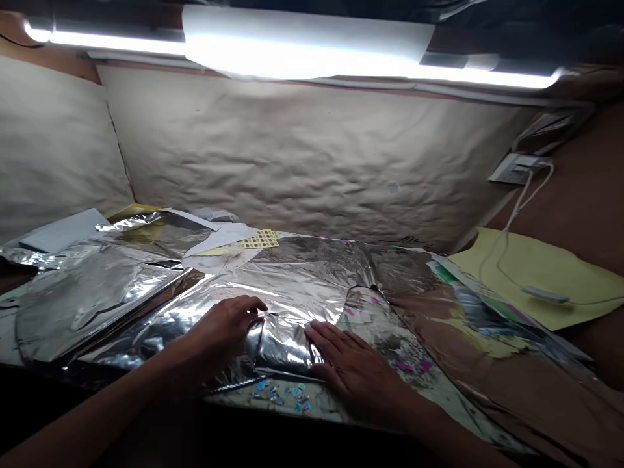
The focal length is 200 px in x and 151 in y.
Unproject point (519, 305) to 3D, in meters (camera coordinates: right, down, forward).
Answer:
(0.492, 0.229, 0.594)

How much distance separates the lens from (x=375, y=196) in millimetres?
679

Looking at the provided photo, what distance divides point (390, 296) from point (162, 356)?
484 millimetres

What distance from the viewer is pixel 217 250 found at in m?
0.545

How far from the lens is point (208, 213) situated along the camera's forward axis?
0.665 metres

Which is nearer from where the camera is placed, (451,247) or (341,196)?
(341,196)

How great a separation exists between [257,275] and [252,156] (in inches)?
17.69

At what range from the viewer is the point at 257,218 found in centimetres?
71.6

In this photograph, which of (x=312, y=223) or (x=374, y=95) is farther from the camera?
(x=312, y=223)

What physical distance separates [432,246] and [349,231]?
31.1cm

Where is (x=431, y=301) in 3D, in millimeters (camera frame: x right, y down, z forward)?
(285, 220, 561)

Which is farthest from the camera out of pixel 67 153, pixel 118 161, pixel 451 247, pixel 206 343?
pixel 451 247

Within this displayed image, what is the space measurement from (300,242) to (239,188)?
1.055ft

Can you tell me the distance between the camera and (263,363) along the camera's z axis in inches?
11.68

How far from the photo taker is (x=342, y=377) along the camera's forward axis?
303 mm

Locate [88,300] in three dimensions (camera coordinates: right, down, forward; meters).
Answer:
(-0.423, 0.170, 0.316)

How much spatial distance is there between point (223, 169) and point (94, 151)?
34.4 cm

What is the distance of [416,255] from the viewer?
2.592 feet

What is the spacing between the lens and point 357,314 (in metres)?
0.454

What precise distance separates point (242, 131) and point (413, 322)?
0.730 m

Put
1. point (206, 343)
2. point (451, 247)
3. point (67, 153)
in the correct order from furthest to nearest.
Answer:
point (451, 247), point (67, 153), point (206, 343)

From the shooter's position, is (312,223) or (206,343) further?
(312,223)

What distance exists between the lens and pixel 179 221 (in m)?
0.636
